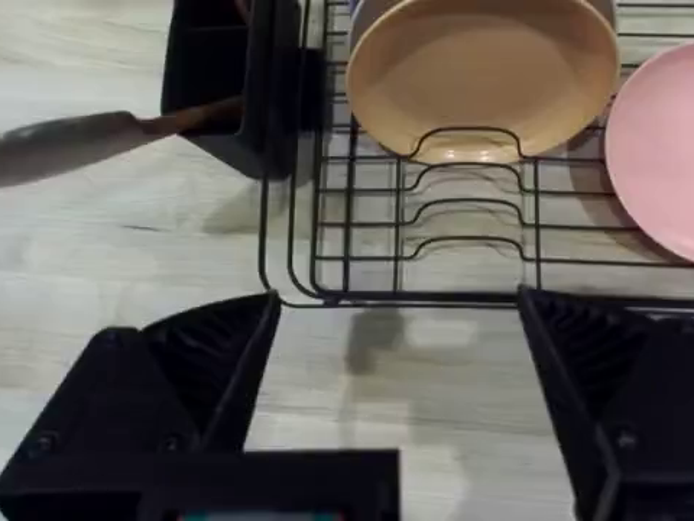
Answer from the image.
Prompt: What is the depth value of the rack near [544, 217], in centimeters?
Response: 41.6 centimeters

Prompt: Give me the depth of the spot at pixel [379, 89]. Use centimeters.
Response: 37.2 centimeters

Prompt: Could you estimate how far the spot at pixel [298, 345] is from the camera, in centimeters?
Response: 42.3 centimeters

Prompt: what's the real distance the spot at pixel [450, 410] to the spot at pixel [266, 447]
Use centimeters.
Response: 14.9 centimeters

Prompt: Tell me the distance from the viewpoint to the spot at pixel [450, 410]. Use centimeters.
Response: 40.2 centimeters

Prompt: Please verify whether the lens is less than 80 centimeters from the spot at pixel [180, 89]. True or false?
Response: true

